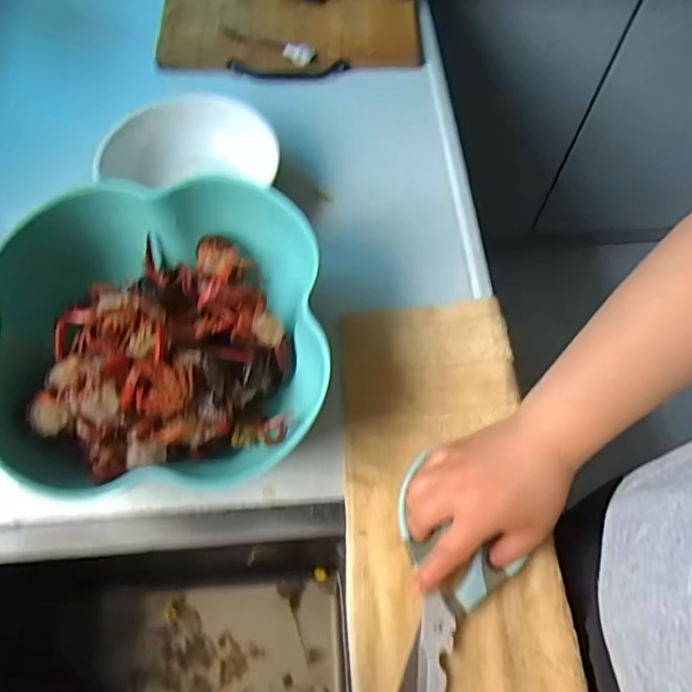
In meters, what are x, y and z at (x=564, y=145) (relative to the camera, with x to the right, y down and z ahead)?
(0.462, -0.423, 1.186)

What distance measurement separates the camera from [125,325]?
42.0cm

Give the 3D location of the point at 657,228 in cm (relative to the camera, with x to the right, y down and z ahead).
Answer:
(76.6, -28.8, 138.0)

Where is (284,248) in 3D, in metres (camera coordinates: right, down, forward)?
(-0.050, -0.079, 0.453)

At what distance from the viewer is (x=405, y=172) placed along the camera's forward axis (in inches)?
22.25

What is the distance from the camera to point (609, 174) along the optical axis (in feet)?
4.134

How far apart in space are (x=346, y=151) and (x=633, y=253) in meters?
1.088

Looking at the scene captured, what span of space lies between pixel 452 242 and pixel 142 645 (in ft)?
1.594

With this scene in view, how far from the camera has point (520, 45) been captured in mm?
943

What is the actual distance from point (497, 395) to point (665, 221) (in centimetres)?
116.6

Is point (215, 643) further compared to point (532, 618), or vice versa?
point (215, 643)

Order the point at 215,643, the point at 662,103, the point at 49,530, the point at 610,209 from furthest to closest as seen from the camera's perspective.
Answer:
1. the point at 610,209
2. the point at 662,103
3. the point at 215,643
4. the point at 49,530

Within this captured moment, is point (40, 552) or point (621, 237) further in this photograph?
point (621, 237)

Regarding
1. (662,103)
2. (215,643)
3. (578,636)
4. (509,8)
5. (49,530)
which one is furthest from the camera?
(662,103)

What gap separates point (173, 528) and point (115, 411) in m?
0.106

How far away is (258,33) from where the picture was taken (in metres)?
0.673

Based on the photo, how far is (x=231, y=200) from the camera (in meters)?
0.446

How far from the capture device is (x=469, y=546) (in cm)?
36.4

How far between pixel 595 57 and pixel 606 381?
2.845 ft

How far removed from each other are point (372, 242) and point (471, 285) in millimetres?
104

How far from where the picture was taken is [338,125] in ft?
1.933

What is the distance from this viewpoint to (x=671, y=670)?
281 mm

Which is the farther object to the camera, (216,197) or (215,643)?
(215,643)
